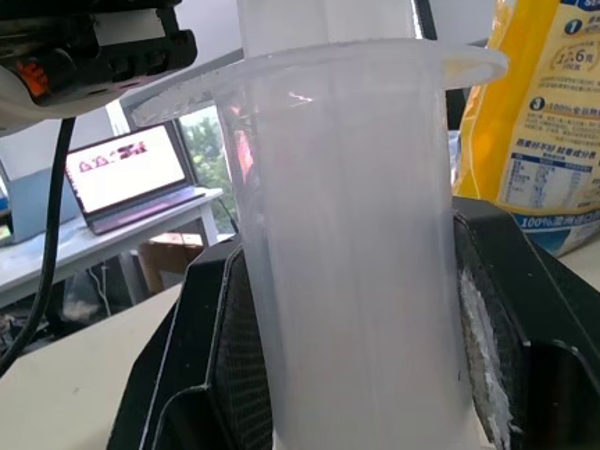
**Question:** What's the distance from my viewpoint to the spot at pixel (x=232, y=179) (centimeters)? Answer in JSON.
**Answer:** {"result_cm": 8.2}

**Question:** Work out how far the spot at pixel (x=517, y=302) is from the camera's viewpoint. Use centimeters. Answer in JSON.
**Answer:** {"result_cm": 6.5}

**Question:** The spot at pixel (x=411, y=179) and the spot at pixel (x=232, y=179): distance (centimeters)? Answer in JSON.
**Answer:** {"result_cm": 2.6}

